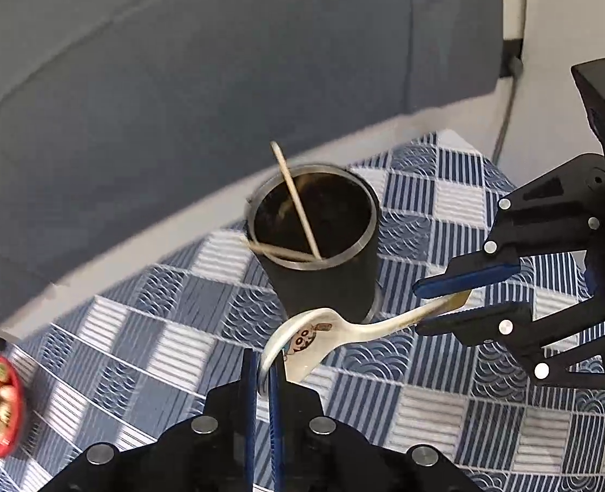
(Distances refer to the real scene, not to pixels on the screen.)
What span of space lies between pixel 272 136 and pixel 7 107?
0.359m

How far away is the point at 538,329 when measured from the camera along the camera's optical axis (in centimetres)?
12.0

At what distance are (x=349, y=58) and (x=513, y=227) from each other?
1.172 ft

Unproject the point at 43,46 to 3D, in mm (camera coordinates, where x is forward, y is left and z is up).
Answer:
(223, 258, 223)

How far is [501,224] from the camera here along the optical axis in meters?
0.159

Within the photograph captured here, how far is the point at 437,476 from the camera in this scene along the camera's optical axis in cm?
5.7

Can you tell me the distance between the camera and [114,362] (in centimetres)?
38.0

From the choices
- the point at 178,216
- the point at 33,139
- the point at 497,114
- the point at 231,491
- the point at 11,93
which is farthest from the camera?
the point at 497,114

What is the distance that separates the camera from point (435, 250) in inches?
15.69

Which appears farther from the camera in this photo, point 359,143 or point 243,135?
point 359,143

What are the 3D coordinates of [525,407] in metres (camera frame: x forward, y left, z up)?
(0.275, -0.253, -0.166)

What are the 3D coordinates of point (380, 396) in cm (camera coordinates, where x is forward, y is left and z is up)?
(31.6, -8.5, -15.3)

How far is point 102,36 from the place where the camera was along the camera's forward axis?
0.253m

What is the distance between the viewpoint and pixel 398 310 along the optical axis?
36.5 cm

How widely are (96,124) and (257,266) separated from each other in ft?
0.901

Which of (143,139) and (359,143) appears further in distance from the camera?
(359,143)

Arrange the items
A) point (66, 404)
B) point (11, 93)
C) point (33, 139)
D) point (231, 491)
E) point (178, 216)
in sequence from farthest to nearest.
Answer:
1. point (178, 216)
2. point (66, 404)
3. point (33, 139)
4. point (11, 93)
5. point (231, 491)

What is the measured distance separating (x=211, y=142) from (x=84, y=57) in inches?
8.22

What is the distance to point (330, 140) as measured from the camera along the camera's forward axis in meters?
0.514

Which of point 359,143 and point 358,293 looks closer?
point 358,293

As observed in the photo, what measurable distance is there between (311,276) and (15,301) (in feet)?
1.911

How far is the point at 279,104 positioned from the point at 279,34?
0.103 meters

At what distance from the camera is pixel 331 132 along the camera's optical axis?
502mm
